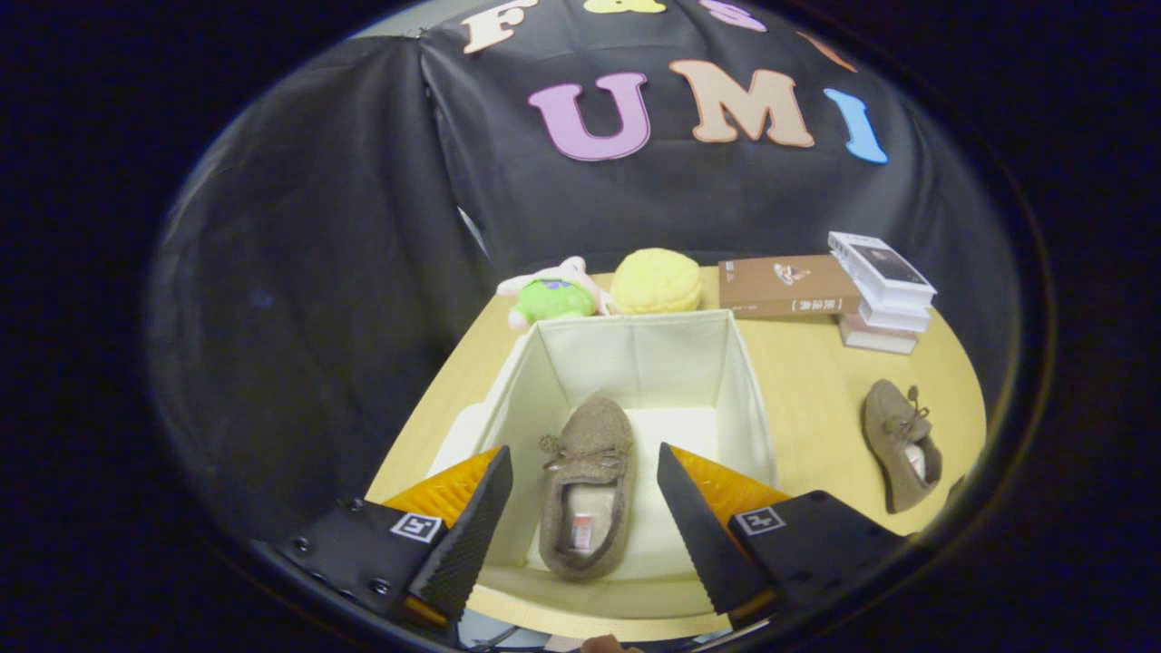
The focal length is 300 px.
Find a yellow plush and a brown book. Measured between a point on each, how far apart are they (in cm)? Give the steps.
Yellow plush: pixel (658, 277), depth ≈ 45.9 cm
Brown book: pixel (775, 287), depth ≈ 45.5 cm
Gap in the image plane ≈ 22.6 cm
Depth gap = 45.9 - 45.5 = 0.4 cm
Straight-line distance = sqrt(gap in the image plane^2 + depth gap^2) = sqrt(22.6^2 + 0.4^2) = 22.6 cm
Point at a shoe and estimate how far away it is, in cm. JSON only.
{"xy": [590, 468], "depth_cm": 23.7}
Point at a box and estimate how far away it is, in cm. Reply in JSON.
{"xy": [663, 364], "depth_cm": 29.4}
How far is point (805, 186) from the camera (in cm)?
54.9
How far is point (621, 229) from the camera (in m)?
0.791
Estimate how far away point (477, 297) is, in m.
0.794
